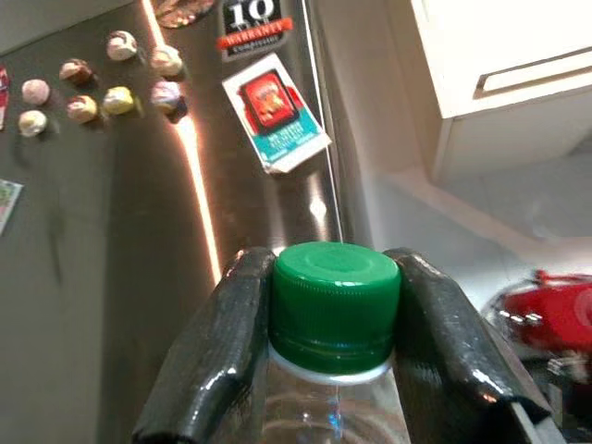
Input: Farther one, pixel (430, 85) or pixel (252, 27)?
Output: Pixel (430, 85).
Input: Is the green-capped bottle near (336, 301) located more distant from the camera compared to pixel (414, 153)?
Output: No.
Input: checking depth order, pixel (522, 175) or pixel (255, 171) nearer the camera?
Output: Pixel (255, 171).
Input: How far into the scene is pixel (398, 74), counting from the camera (inches)?
Output: Around 33 inches.
Input: What depth would a depth sensor at the camera report for pixel (376, 266) (inches)?
Output: Around 3 inches.
Input: Please estimate how far the green-capped bottle near (336, 301) lies from pixel (430, 85). Report lengths in inches.
Output: Around 25 inches.
Input: If you stretched a string from pixel (414, 153) straight to pixel (398, 74), how long would it be (inches)?
Output: Around 7 inches.
